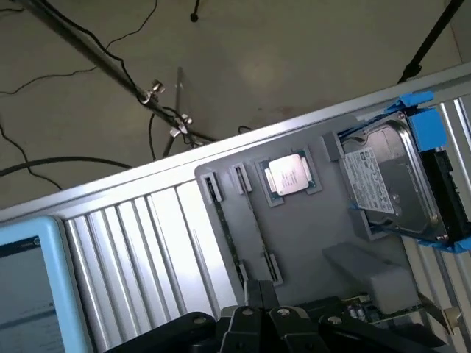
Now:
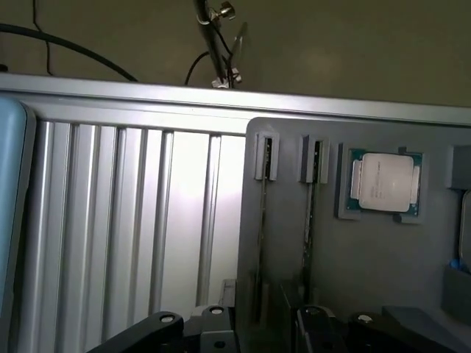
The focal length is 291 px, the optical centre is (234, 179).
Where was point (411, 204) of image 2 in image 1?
[309, 181]
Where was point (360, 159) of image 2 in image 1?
[268, 167]
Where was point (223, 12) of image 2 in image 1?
[155, 88]
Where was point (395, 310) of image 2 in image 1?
[329, 249]
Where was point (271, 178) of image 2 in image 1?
[218, 200]
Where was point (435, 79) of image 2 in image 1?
[351, 53]
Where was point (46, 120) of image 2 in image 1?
[68, 219]
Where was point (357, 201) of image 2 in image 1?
[276, 192]
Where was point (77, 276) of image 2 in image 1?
[125, 311]
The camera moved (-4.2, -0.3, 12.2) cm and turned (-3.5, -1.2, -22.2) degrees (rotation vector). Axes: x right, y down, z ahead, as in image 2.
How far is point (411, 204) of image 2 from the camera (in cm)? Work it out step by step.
Match in image 1: (309, 181)
Lens distortion: small
Corrected for the turn = (309, 181) rotated by (3.5, 1.2, 22.2) degrees = (312, 193)
Shift in x = 312 - 411 = -99 px
Pixels from centre = 312 - 234 = 78 px
Depth = (focal length * move right - pixels from centre * move ahead) / shift = (291 * (-4.2) - 78 * 12.2) / (-99) = (-1222.2 - 951.6) / (-99) = -2173.8 / (-99) = 22.0 cm
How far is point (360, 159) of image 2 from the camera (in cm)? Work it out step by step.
Match in image 1: (268, 167)
Lens distortion: small
Corrected for the turn = (268, 167) rotated by (3.5, 1.2, 22.2) degrees = (280, 165)
Shift in x = 280 - 360 = -80 px
Pixels from centre = 280 - 234 = 46 px
Depth = (focal length * move right - pixels from centre * move ahead) / shift = (291 * (-4.2) - 46 * 12.2) / (-80) = (-1222.2 - 561.2) / (-80) = -1783.4 / (-80) = 22.3 cm
